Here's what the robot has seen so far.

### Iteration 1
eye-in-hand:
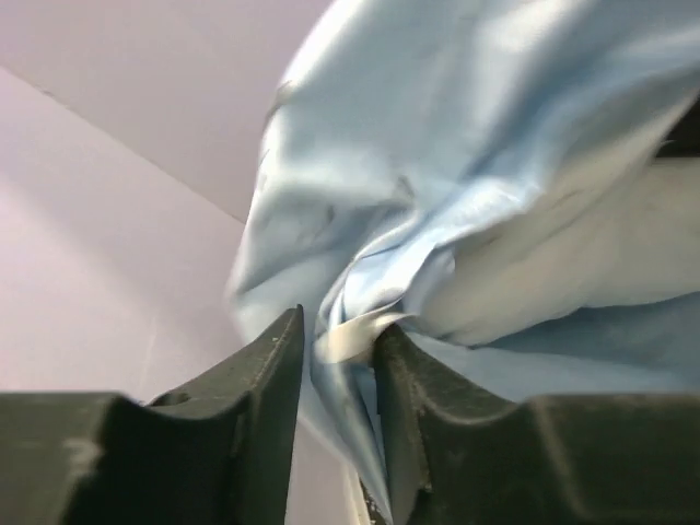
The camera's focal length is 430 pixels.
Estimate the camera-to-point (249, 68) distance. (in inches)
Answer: 23.6
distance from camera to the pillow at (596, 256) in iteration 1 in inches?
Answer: 6.9

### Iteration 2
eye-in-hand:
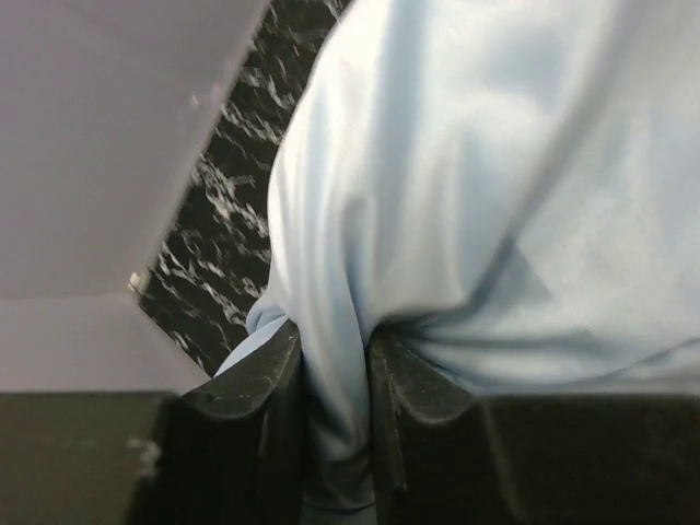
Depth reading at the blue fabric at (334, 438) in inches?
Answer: 4.6
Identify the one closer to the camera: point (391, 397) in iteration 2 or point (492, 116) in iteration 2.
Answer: point (391, 397) in iteration 2
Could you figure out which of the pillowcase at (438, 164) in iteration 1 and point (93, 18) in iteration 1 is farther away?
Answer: point (93, 18) in iteration 1
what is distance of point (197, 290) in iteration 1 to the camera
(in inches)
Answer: 24.1
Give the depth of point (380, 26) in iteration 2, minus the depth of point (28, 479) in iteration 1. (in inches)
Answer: 4.5
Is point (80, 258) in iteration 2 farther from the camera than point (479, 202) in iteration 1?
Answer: yes
